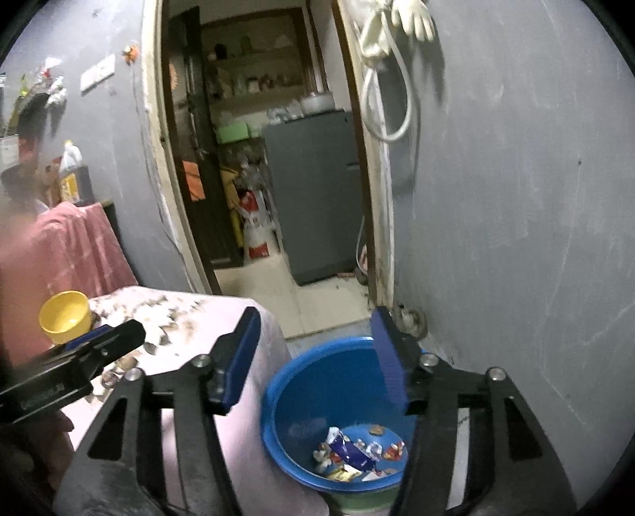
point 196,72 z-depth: 1.127 meters.
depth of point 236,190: 1.617 meters.
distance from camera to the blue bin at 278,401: 0.309 meters.
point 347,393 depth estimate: 0.426 meters.
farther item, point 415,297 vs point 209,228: Point 209,228.
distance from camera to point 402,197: 0.812 meters.
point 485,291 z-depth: 0.521 meters.
